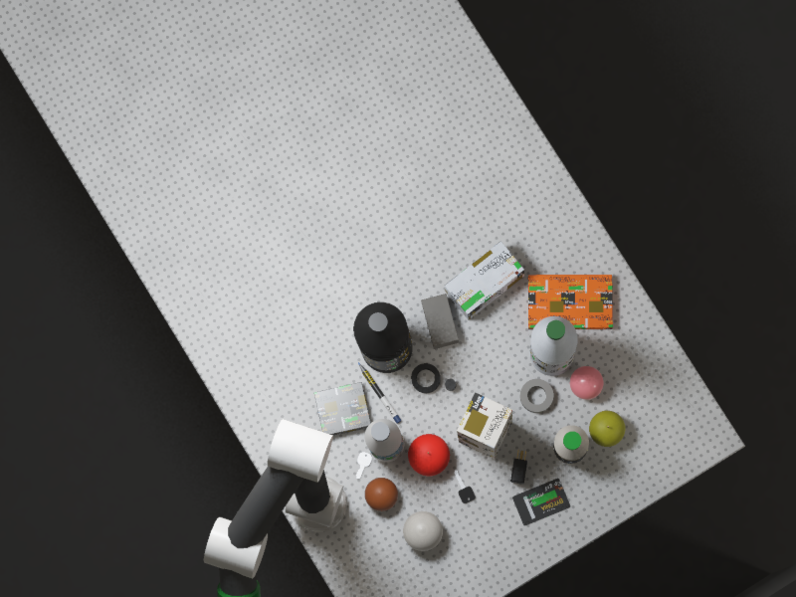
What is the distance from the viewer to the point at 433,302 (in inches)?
167.34

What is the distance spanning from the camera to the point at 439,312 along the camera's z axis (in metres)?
4.247

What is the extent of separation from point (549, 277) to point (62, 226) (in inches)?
51.27

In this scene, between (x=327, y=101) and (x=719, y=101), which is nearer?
(x=327, y=101)

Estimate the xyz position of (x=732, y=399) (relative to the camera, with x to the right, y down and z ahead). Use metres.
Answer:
(0.674, 0.203, 5.044)

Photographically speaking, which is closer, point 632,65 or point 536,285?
point 536,285

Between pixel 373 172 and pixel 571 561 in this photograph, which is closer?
pixel 373 172

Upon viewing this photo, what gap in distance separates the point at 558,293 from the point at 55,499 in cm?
132.5

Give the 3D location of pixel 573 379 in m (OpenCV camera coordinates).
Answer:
(0.295, 0.136, 4.216)

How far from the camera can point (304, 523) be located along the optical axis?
420.9 cm

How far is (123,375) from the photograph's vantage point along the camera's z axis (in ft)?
16.737

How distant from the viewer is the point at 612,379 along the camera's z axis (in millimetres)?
4260

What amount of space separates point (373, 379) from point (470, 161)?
0.414 m

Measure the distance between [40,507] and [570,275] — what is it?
4.509 feet

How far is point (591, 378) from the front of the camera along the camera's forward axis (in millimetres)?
4205

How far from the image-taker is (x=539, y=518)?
4228 mm

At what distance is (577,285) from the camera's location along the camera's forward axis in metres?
4.265
